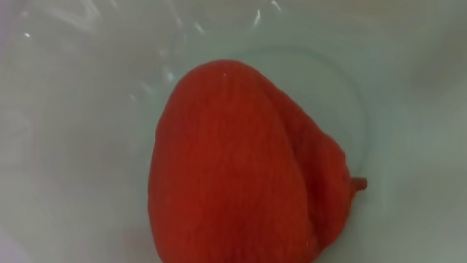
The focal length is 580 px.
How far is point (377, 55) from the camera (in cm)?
26.4
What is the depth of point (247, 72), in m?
0.221
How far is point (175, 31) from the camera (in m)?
0.284
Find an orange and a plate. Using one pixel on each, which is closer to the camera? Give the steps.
Orange: pixel (238, 227), depth ~ 19.6 cm
Plate: pixel (435, 126), depth ~ 23.6 cm
Depths: 19.6 < 23.6
Closer: orange
